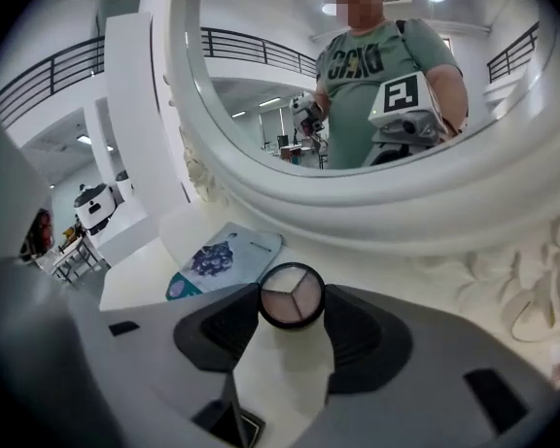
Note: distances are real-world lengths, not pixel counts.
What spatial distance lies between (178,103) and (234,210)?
0.733 feet

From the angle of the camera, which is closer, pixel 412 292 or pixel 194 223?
pixel 412 292

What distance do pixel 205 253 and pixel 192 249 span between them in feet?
0.125

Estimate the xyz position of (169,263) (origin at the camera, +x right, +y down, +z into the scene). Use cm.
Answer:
(-28.6, 10.6, 33.0)

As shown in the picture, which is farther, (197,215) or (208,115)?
(197,215)

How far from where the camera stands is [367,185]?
0.077m

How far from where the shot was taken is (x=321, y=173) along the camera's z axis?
0.126 meters

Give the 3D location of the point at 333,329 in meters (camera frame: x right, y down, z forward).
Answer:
(0.034, 0.070, 0.081)

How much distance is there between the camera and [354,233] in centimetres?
8.8

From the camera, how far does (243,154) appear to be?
176 mm

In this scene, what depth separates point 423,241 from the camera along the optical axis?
57 millimetres

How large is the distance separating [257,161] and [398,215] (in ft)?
0.506

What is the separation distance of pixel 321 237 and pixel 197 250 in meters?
0.195

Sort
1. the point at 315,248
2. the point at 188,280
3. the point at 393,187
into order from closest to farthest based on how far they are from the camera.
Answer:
the point at 393,187 < the point at 315,248 < the point at 188,280

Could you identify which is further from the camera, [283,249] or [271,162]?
[283,249]

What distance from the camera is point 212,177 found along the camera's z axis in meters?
0.248

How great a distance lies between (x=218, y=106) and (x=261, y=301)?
0.927ft

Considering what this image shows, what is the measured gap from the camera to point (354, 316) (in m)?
0.063

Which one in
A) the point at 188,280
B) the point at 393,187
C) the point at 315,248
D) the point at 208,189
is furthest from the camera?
the point at 208,189

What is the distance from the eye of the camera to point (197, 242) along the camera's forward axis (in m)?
0.233

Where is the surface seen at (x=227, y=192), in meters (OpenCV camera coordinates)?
(-0.091, -0.052, 0.239)

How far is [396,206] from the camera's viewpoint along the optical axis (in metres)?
0.061

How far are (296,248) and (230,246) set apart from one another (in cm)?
9.4
